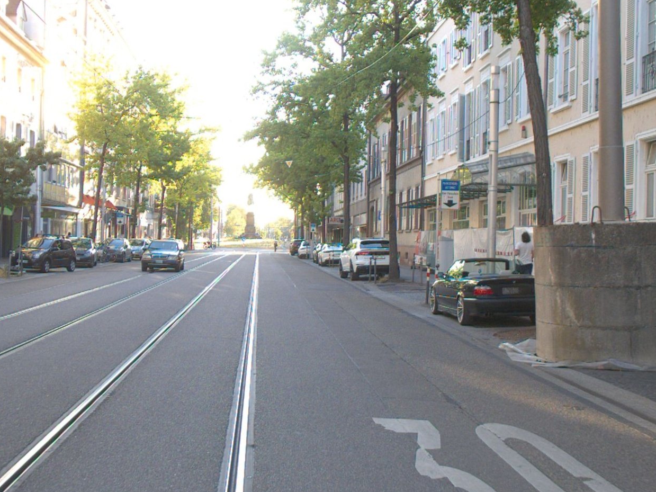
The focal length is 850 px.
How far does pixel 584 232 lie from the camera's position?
1152 cm

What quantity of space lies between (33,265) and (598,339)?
2868cm

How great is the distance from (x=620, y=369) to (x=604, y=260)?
4.49 ft

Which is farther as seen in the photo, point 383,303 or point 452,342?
point 383,303

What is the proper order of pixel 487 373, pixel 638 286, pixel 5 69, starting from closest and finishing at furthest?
pixel 487 373, pixel 638 286, pixel 5 69

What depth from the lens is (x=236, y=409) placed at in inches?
304

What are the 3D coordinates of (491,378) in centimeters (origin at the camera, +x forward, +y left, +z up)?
(998, -186, -145)

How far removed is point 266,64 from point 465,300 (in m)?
33.6

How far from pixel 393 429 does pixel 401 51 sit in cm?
2449

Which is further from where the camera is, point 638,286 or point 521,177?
point 521,177

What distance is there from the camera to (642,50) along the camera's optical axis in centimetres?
2166

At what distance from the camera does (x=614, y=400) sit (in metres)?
9.07

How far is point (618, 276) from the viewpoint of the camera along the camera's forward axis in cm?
1158

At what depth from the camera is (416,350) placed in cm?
1239

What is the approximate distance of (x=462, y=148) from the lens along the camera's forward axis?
39313mm

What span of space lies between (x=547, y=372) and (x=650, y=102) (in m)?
12.4

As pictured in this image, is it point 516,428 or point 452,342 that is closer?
point 516,428

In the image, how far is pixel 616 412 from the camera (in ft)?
27.4

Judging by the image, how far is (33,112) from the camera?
1968 inches

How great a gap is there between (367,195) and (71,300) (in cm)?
5557

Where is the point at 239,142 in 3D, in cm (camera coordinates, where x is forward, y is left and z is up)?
(5022, 525, 582)

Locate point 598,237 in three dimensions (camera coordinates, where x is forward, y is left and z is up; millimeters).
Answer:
(11661, -3585, 109)

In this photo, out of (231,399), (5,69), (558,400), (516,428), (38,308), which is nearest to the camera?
(516,428)
